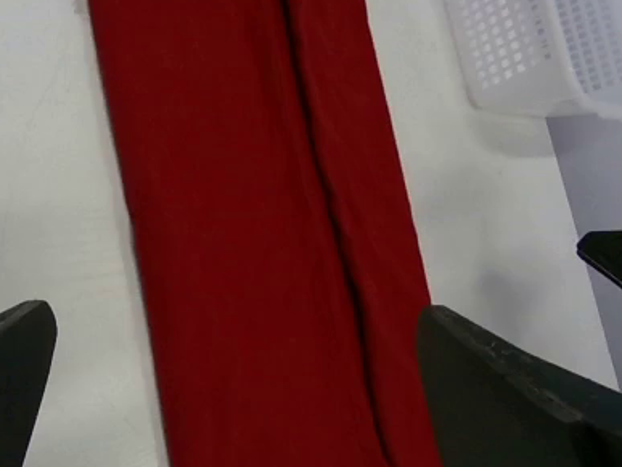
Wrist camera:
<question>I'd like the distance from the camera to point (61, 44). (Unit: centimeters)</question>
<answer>28.8 cm</answer>
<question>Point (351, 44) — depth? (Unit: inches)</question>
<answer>18.8 in</answer>
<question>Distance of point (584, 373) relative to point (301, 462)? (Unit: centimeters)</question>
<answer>46.0 cm</answer>
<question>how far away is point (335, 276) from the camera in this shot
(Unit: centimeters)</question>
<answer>39.7 cm</answer>
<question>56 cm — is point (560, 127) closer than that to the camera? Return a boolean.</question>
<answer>false</answer>
